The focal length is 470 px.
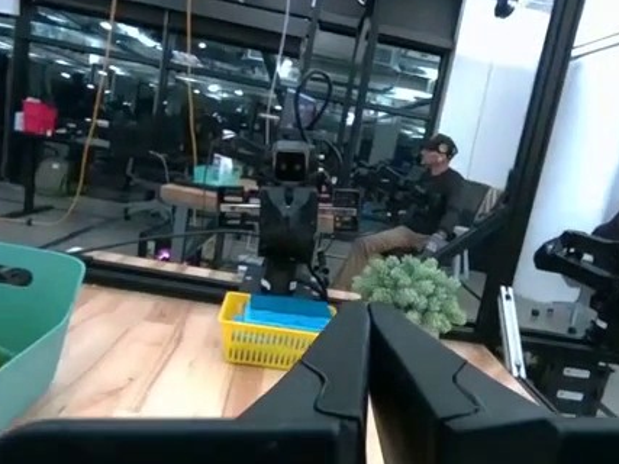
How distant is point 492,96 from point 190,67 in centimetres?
301.5

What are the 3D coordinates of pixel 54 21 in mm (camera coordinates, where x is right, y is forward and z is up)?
(-2627, 4963, 2174)

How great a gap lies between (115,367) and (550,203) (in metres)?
4.051

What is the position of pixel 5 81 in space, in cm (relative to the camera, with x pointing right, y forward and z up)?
(-322.3, 510.5, 158.9)

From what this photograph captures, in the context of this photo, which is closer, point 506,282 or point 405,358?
point 405,358

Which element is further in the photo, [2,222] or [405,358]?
[2,222]

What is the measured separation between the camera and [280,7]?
4.741 meters

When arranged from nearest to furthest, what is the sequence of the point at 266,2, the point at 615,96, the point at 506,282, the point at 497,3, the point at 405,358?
the point at 405,358 → the point at 506,282 → the point at 615,96 → the point at 497,3 → the point at 266,2

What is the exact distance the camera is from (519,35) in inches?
171.56

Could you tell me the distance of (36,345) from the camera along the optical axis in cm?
40.5

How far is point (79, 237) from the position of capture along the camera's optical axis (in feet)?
14.667

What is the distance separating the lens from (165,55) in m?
4.891

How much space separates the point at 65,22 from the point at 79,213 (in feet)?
6.516

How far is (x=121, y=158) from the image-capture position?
5061 mm

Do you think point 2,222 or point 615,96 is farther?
point 2,222

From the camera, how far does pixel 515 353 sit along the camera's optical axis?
0.738 metres

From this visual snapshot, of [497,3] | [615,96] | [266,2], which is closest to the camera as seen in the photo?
[615,96]

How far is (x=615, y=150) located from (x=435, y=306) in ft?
12.839

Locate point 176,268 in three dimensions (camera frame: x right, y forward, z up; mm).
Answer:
(-264, 944, -74)

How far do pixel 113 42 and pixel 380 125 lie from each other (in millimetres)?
2868

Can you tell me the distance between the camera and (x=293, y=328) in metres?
0.605

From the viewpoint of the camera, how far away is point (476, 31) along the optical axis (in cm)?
444.6

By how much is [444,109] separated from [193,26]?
2.649m
